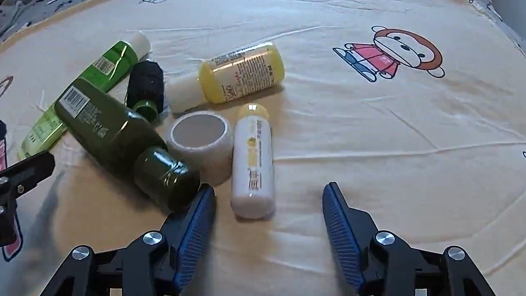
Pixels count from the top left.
**Jaw opening for the white lip balm stick?**
1.9 cm

**What's the camera depth reading for the cream mattress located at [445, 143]?
Options: 14.0 cm | 8.0 cm**
14.0 cm

**Give the depth of the dark green bottle relative to the camera.
Options: 4.9 cm | 10.1 cm | 1.2 cm | 2.4 cm**
10.1 cm

**Give me the direct distance from the cream mattress located at [445, 143] to the dark green bottle located at [116, 136].
Options: 37.5 cm | 5.0 cm | 9.7 cm | 19.1 cm**
19.1 cm

